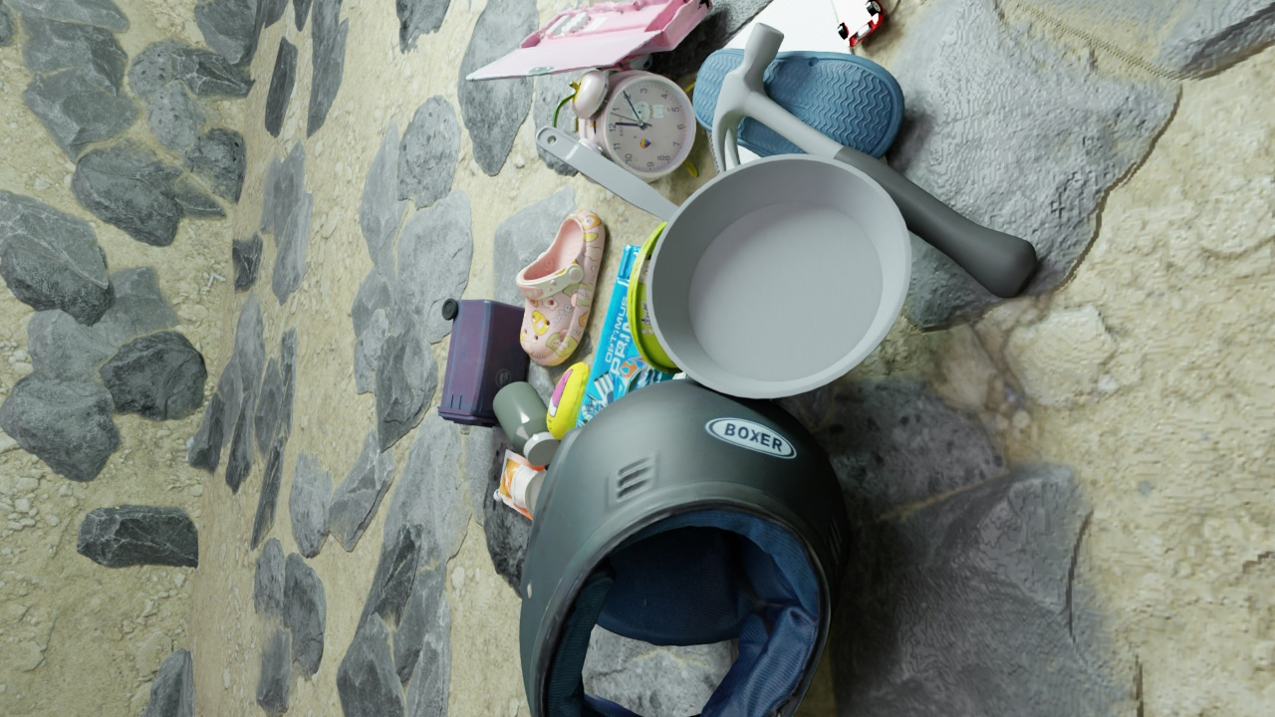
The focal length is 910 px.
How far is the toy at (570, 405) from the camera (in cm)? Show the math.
Edge pixels: (580, 361), (554, 438)
Real size ≈ 9.2 cm
Size in the image = √((580 - 554)² + (438 - 361)²) = 81 px
Distance from the camera = focal length × real size / size in the image = 910 × 9.2 / 81 = 103.4 cm
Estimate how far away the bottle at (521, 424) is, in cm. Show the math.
Edge pixels: (506, 384), (548, 464)
Real size ≈ 11.0 cm
Size in the image = √((548 - 506)² + (464 - 384)²) = 90 px
Distance from the camera = focal length × real size / size in the image = 910 × 11.0 / 90 = 111.2 cm
